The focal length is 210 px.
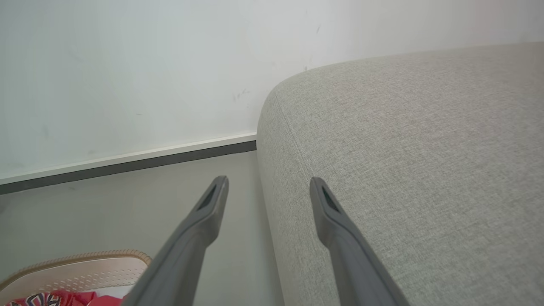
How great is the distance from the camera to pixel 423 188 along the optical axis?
0.145m

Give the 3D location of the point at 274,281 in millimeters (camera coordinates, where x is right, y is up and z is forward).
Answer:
(6, -233, 429)

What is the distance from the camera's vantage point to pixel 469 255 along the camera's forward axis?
0.368ft

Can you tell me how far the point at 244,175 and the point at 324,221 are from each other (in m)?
0.576

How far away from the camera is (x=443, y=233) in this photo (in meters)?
0.124

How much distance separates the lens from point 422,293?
0.111 m

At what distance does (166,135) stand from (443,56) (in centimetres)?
66.0

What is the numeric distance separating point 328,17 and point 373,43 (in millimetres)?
149

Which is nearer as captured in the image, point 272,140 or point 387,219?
point 387,219

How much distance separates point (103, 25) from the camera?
423 millimetres

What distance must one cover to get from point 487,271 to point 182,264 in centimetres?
15.2

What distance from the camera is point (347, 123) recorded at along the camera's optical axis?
212 millimetres

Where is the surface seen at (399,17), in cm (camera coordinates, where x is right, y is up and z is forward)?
(32.4, 38.4, 50.8)

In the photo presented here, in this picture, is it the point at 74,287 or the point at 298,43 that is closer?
the point at 74,287

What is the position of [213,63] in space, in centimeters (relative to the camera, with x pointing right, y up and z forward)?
(-14.4, 26.4, 51.7)

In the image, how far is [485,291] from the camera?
10.0 centimetres

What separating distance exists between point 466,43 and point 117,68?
945mm

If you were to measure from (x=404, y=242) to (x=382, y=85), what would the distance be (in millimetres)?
188

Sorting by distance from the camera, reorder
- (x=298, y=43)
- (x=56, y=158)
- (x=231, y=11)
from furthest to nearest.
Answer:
(x=56, y=158) > (x=298, y=43) > (x=231, y=11)

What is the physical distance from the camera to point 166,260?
0.064 metres

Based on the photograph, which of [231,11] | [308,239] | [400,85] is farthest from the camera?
[231,11]

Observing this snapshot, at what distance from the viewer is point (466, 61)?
9.84 inches

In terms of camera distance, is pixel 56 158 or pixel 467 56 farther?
pixel 56 158
